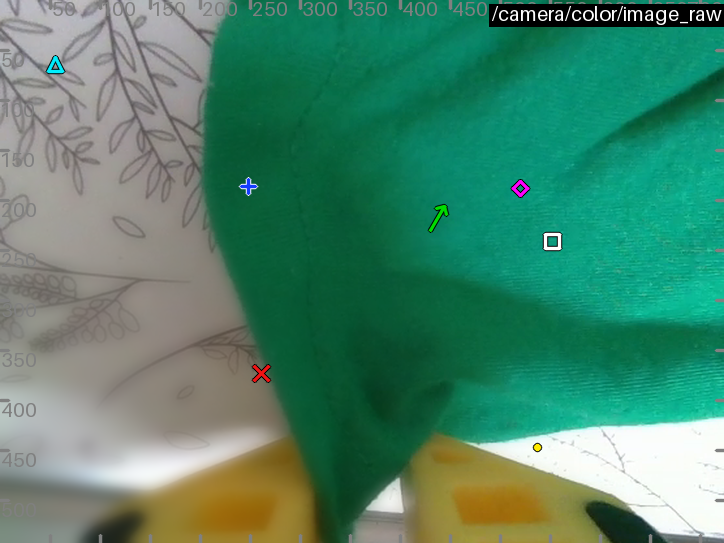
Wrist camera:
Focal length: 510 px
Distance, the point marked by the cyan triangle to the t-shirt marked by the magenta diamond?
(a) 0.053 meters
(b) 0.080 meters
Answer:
b
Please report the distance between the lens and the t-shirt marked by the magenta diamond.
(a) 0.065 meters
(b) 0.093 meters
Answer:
b
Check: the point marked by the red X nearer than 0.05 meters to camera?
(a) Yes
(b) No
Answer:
b
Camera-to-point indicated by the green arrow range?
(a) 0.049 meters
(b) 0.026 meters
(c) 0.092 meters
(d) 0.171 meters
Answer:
c
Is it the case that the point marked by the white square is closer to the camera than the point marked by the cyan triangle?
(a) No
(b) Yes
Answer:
a
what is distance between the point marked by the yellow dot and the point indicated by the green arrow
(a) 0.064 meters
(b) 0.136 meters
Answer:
a
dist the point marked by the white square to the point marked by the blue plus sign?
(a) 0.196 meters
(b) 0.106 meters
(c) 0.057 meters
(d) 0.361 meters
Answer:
c
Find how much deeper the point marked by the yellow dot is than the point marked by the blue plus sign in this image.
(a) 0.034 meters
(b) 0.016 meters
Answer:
a
